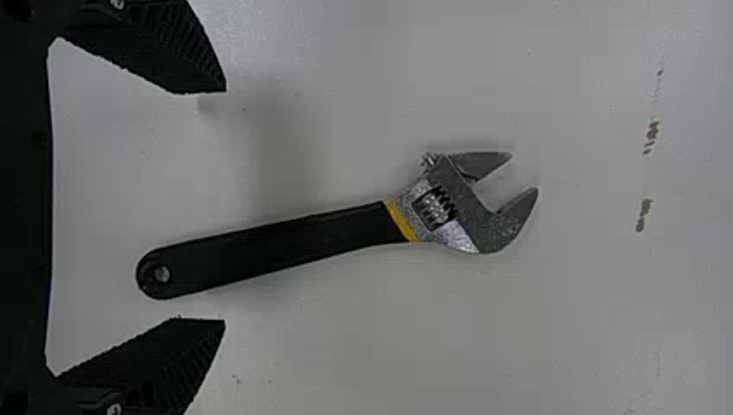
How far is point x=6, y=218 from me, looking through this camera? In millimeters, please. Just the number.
77
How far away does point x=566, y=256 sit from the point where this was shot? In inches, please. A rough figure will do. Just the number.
7
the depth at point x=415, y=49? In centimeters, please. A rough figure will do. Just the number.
18
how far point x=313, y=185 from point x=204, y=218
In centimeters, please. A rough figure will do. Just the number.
6
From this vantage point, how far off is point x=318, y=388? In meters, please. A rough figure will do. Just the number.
0.19
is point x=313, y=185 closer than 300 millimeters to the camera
Yes
